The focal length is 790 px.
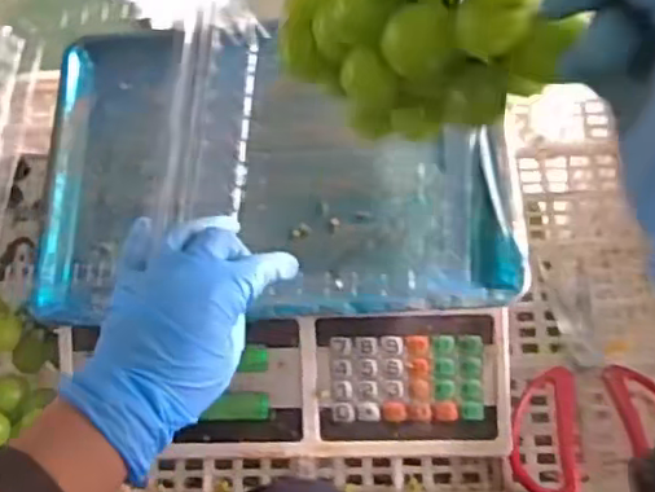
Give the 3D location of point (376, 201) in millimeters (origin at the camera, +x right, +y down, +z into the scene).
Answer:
(34, -32, 565)

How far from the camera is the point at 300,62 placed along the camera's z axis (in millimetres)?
400

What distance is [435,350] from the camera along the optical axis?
0.563m

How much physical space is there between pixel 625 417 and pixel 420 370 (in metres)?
0.157

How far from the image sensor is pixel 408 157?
0.571 meters

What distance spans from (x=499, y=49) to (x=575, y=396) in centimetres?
34.8

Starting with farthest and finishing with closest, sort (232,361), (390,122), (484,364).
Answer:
(484,364) → (232,361) → (390,122)

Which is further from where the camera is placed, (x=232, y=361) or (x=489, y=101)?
(x=232, y=361)

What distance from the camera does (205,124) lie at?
0.524m

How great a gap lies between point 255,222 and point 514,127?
0.904 ft

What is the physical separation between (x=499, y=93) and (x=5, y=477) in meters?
0.287

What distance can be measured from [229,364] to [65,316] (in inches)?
6.35

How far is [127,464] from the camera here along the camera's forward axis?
1.299 ft

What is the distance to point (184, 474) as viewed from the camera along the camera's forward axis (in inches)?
23.66

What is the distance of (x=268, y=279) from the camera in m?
0.458

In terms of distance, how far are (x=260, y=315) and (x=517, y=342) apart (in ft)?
0.747

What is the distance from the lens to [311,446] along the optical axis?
22.58 inches

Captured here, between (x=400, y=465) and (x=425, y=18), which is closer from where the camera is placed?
(x=425, y=18)

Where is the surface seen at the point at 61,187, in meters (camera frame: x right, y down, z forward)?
(-0.195, -0.043, 0.566)

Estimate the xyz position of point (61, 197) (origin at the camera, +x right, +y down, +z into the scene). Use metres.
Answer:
(-0.193, -0.035, 0.562)

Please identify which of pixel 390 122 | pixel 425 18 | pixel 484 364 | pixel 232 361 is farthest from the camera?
pixel 484 364

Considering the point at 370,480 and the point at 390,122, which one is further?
the point at 370,480

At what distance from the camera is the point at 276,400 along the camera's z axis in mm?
567
